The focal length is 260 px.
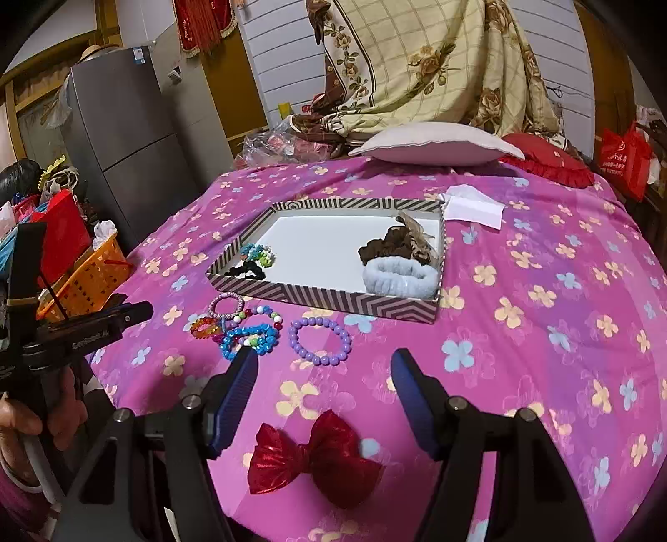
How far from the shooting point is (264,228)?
1.605ft

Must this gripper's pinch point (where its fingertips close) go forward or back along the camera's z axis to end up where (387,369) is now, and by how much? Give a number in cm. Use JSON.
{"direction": "forward", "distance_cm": 10.5}

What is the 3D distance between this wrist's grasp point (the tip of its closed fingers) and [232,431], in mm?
63

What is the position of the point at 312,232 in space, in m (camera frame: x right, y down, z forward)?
(-0.017, -0.095, 0.452)

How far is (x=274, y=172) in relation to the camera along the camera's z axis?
84.2cm

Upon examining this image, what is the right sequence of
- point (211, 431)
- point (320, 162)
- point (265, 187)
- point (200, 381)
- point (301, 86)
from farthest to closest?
point (301, 86) → point (320, 162) → point (265, 187) → point (200, 381) → point (211, 431)

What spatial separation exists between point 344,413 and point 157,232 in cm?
83.6

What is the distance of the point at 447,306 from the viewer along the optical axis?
0.267 meters

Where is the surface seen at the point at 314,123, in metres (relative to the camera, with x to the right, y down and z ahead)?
(-0.033, -0.698, 0.946)

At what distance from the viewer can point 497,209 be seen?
351 millimetres

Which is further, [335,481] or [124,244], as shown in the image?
[124,244]

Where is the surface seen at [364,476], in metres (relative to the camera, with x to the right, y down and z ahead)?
(0.032, 0.144, 0.150)

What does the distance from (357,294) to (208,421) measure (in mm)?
215

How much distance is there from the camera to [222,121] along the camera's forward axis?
128.1cm

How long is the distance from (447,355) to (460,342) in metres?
0.021

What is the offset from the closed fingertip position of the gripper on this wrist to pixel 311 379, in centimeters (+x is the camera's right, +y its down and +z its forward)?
(-1.2, 5.9, 11.7)

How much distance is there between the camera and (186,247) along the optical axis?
0.521 meters

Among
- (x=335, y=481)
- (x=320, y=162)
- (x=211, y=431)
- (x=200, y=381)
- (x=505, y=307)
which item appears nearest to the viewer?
(x=211, y=431)

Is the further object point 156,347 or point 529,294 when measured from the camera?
point 156,347

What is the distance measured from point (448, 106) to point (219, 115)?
4.331ft

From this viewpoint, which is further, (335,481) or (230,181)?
(230,181)

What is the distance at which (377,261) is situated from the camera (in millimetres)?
275

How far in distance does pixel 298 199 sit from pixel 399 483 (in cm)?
57.4

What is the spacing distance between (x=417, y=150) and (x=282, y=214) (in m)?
0.350

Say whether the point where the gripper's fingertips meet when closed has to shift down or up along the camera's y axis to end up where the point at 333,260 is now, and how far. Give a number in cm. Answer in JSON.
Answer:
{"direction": "up", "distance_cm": 7.2}

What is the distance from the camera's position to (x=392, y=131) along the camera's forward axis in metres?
0.549

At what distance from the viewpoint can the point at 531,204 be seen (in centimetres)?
38.8
